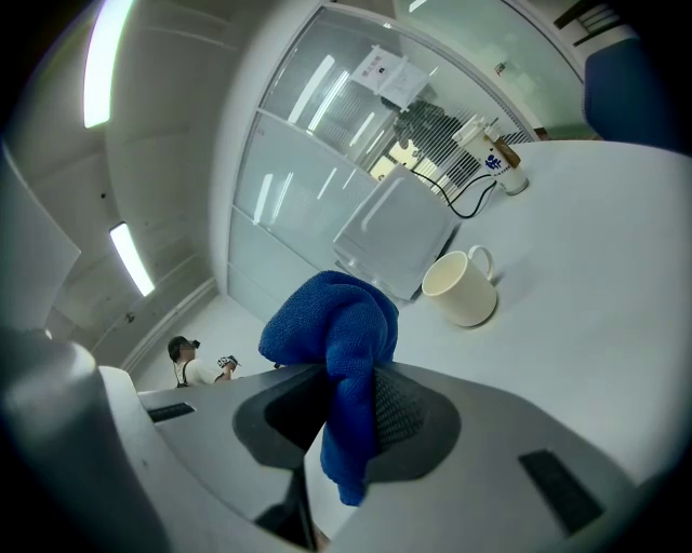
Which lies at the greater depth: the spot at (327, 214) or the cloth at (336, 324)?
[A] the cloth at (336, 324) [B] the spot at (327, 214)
[B] the spot at (327, 214)
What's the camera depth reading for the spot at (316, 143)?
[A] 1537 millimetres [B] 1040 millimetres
[B] 1040 millimetres
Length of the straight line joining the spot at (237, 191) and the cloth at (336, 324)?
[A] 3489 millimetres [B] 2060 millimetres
[B] 2060 millimetres
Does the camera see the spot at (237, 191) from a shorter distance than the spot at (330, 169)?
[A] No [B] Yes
[A] No
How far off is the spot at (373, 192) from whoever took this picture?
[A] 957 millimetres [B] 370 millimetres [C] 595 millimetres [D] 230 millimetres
[B] 370 millimetres
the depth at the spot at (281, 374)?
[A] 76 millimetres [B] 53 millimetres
[A] 76 millimetres
